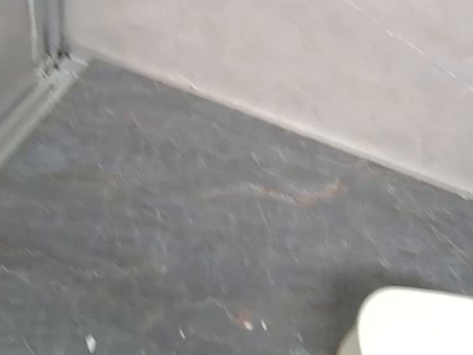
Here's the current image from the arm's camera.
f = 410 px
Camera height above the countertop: 31.5 cm
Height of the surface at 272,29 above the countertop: 10.3 cm
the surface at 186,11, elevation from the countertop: 8.9 cm
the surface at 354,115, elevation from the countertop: 4.2 cm
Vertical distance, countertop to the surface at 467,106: 9.6 cm
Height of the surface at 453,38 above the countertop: 15.6 cm
